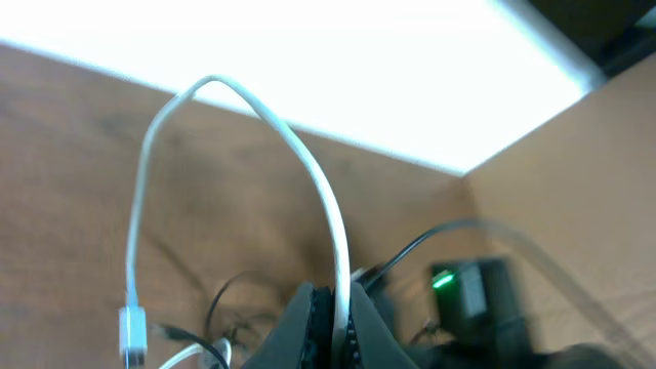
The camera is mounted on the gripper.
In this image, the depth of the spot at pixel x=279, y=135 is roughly 64.8 cm.
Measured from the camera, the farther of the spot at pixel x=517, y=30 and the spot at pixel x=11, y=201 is the spot at pixel x=517, y=30.
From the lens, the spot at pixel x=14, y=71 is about 42.9 cm away.
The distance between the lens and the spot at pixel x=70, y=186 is 40.1 cm.
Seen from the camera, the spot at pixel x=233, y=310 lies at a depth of 44.0 cm.
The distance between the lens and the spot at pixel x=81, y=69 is 48.1 cm.
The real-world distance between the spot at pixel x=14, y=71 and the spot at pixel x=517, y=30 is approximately 74.6 cm.
